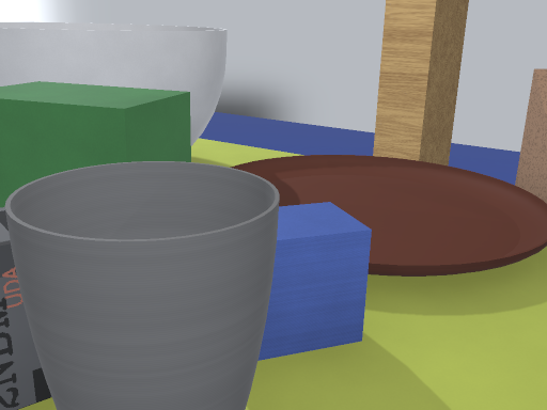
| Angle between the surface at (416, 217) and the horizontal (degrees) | 0 |
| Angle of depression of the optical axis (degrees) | 18 |
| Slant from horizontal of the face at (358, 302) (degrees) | 90 |
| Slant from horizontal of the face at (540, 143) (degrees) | 90 |
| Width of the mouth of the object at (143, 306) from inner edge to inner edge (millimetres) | 72 |
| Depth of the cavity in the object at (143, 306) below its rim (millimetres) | 84 |
